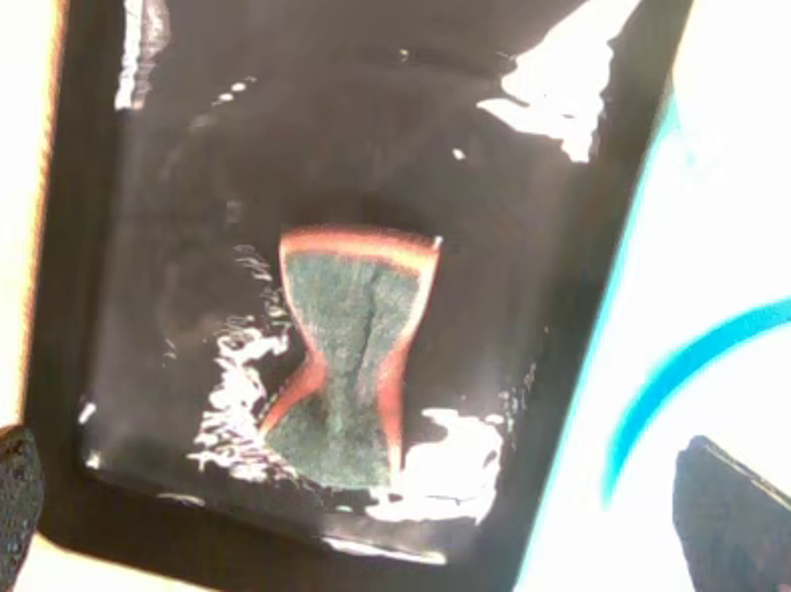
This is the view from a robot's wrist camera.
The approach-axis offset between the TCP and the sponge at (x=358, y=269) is 5 inches.
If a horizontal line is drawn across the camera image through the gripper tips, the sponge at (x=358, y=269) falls above it.
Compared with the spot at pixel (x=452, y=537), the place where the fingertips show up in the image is higher.
